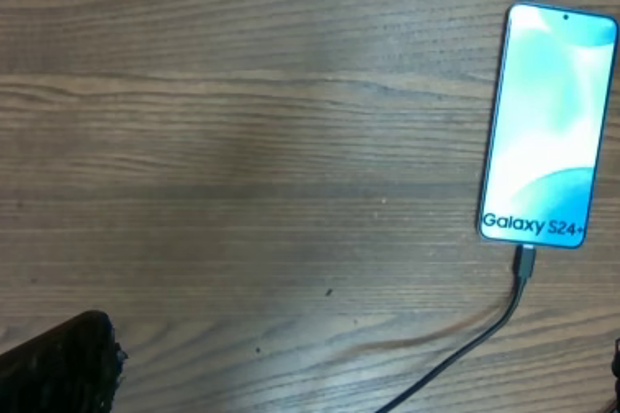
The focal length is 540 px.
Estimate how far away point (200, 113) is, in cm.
34.2
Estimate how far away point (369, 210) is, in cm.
35.7
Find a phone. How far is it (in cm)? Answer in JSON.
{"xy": [561, 41], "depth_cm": 35.1}
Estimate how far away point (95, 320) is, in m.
0.090
